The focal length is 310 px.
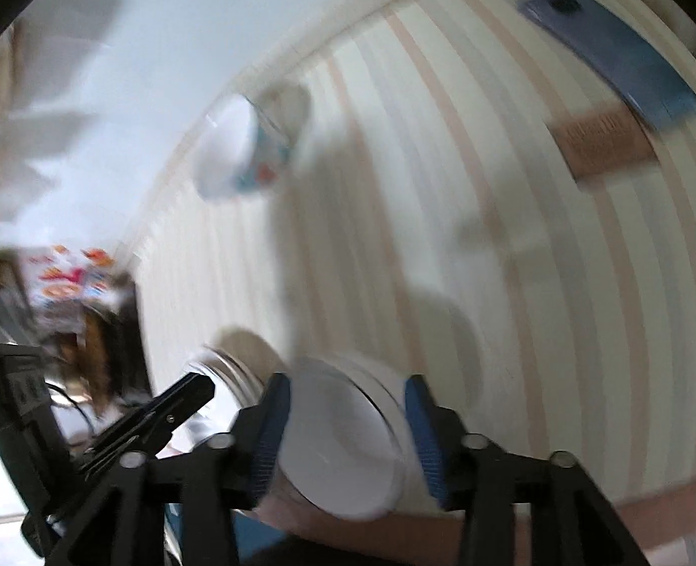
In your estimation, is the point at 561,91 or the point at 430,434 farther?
the point at 561,91

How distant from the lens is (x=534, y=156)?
170 mm

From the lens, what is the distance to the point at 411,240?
0.748ft

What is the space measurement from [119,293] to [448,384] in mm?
954

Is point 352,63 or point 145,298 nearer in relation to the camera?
point 352,63

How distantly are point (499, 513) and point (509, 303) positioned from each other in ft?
0.52

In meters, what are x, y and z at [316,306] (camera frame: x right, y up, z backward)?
(-0.029, -0.021, -0.282)

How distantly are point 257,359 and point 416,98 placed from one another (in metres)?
0.31

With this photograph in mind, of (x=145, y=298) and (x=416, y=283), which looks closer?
(x=416, y=283)

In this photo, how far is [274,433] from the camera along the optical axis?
8.9cm

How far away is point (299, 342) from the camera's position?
0.973ft

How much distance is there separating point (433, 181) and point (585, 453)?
226 mm

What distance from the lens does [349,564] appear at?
241 mm

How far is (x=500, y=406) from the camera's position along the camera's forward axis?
0.605 feet

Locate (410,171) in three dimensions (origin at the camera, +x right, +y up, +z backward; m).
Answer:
(0.048, 0.086, -0.227)

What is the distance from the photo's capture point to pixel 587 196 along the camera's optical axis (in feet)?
0.49

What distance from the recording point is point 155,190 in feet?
1.48

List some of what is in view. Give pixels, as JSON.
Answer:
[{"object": "brown label", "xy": [605, 142]}, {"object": "dark blue phone", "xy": [610, 57]}]
